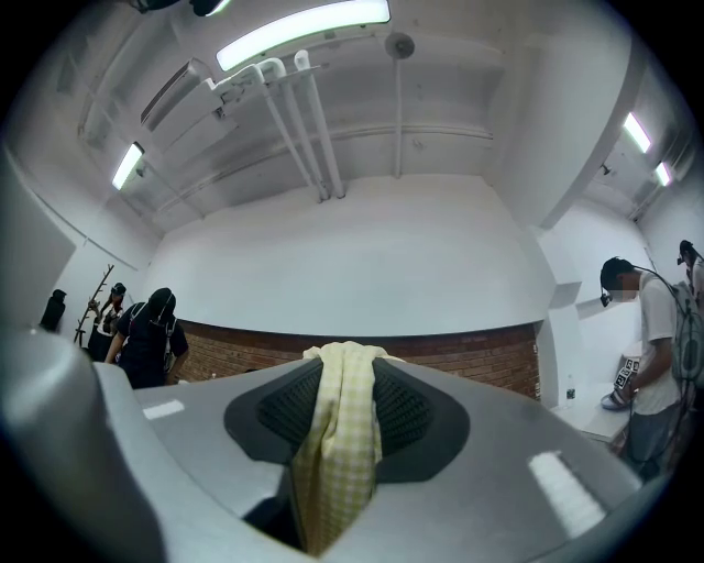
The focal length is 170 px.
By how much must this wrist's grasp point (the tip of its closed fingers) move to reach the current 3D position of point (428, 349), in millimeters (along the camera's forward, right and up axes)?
(960, 546, -449)

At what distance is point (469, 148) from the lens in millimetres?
1365

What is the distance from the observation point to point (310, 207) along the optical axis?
1.741 m

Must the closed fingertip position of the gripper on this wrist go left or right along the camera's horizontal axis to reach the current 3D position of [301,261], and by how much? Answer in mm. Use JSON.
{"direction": "left", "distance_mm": 446}

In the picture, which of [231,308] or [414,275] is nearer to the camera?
[414,275]

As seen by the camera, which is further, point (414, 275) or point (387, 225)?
point (387, 225)

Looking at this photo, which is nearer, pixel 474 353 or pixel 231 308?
pixel 474 353

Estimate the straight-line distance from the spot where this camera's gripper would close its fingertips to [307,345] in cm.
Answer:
126.3

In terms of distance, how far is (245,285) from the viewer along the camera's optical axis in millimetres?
1447

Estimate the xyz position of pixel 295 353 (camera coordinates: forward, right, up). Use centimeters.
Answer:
(121.3, -45.3, -59.6)

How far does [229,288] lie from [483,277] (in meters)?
2.317

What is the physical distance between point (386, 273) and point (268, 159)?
1.878m

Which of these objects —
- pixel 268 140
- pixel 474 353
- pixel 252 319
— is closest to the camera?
pixel 474 353

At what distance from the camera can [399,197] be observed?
1.597 m

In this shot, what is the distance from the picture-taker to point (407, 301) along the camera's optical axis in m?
1.144

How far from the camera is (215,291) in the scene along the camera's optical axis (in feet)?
4.906

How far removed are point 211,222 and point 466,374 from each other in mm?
3619

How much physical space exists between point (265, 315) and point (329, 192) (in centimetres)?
142.3

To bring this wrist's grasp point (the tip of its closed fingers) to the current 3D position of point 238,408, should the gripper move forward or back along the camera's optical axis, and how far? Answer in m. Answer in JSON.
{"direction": "back", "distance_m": 0.058}

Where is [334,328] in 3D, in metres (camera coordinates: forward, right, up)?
(1.155, -0.126, -0.356)

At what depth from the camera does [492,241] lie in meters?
1.214

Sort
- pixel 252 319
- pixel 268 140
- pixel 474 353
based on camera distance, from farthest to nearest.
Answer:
pixel 268 140 → pixel 252 319 → pixel 474 353

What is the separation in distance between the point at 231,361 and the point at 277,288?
2.773 ft

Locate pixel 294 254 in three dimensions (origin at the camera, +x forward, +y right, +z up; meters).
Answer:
(1.493, -0.544, 0.224)

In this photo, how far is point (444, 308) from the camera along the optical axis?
1.074 m

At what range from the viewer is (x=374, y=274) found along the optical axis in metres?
1.275

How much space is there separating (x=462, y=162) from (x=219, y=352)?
3.393 m
